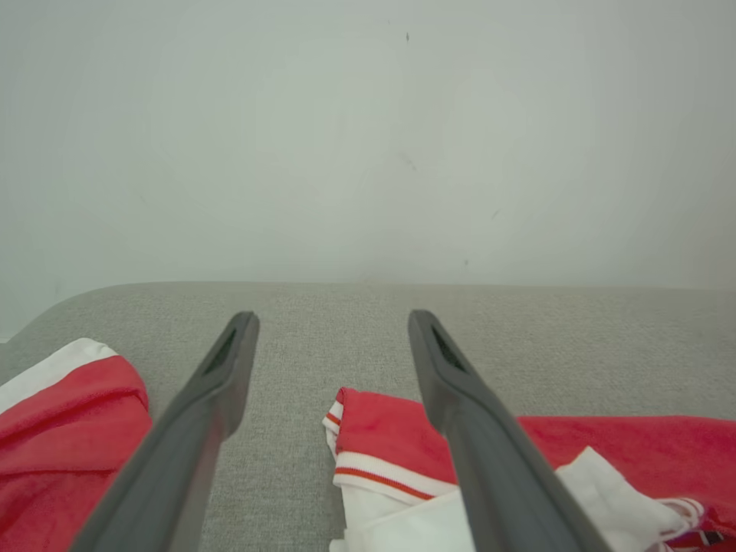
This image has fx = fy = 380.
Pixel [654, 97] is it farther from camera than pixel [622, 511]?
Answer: yep
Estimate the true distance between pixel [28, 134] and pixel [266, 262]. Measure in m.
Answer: ~0.413 m
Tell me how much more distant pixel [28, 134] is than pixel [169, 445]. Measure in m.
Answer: ~0.452 m
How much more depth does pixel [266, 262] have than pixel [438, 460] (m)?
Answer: ~0.456 m
